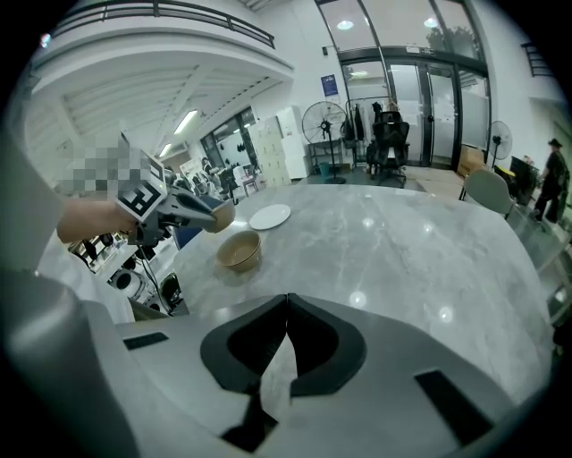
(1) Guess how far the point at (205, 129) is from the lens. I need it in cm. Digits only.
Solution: 374.2
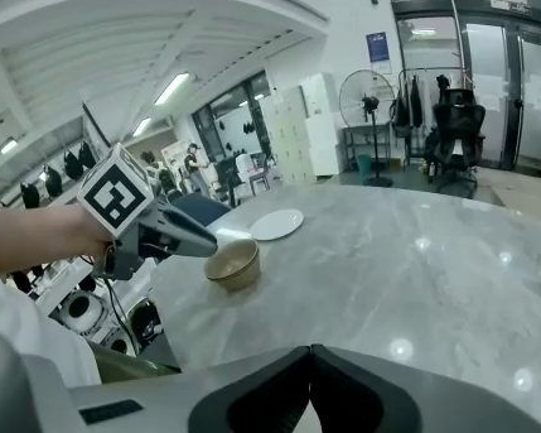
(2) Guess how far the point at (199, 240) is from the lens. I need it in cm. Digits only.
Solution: 28.0
